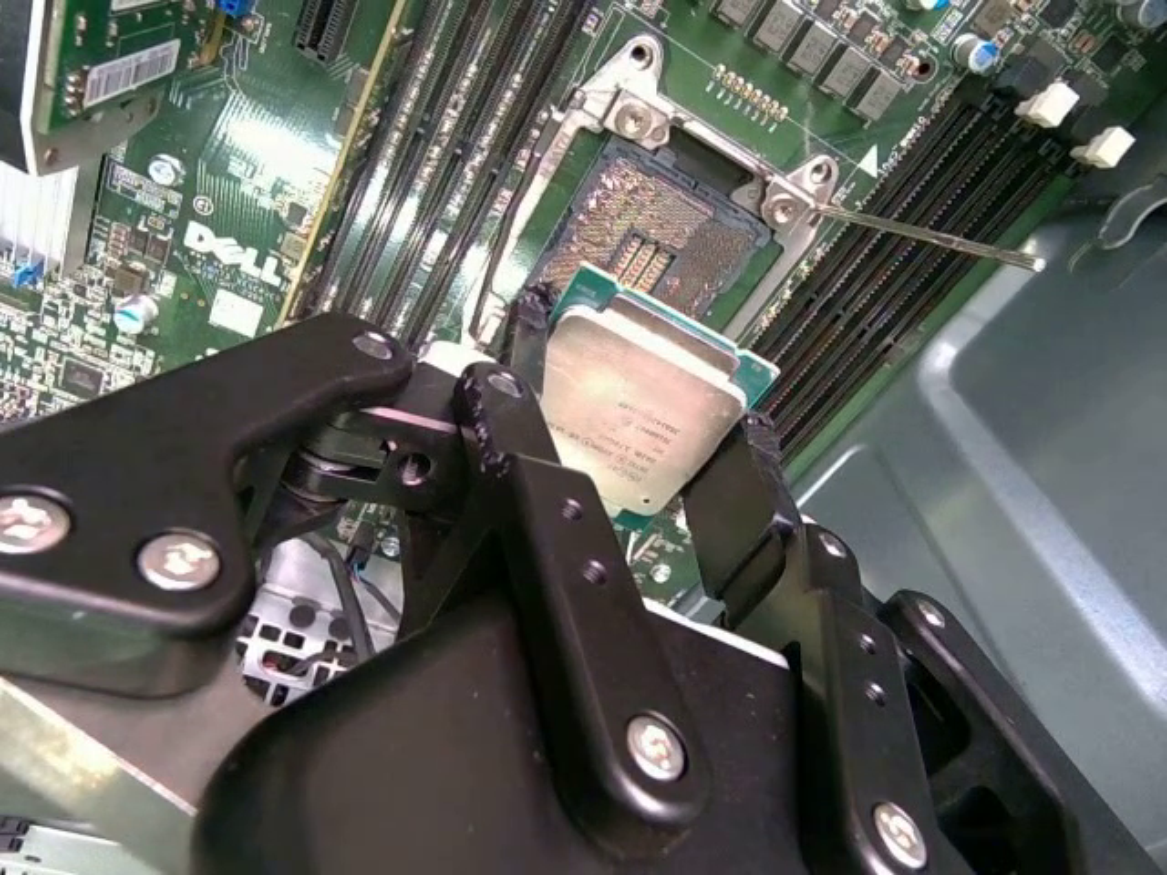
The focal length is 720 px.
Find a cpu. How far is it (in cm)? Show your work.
Position in the image: (642, 416)
Edge pixels: (545, 353), (711, 453)
Size in pixels = sqrt((711 - 545)**2 + (453 - 353)**2) = 194 px
Actual size ~ 4.1 cm
Depth = focal length * actual size / size in pixels = 720 * 4.1 / 194 = 15.2 cm
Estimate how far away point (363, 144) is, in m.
0.18
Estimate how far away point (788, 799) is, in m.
0.07
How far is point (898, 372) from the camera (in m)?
0.23
